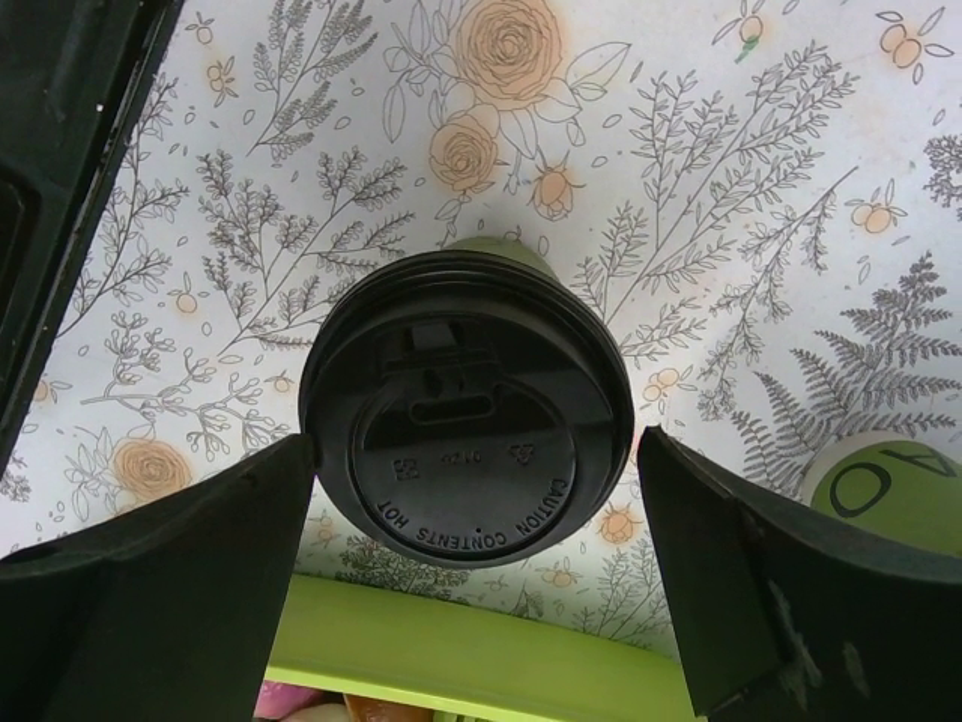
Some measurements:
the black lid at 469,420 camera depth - 14.7 centimeters
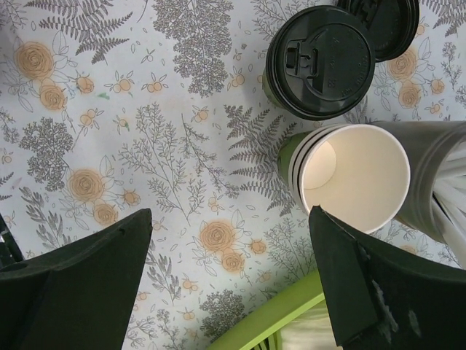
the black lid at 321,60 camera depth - 22.6 centimeters
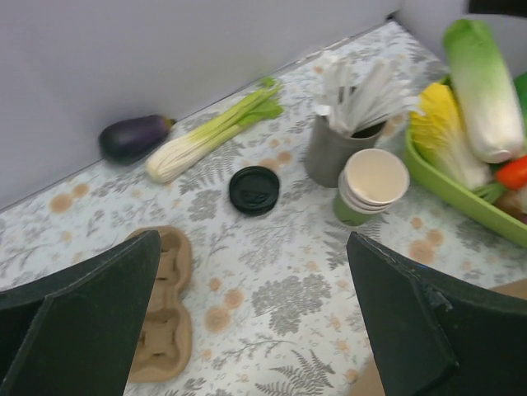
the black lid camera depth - 58.1 centimeters
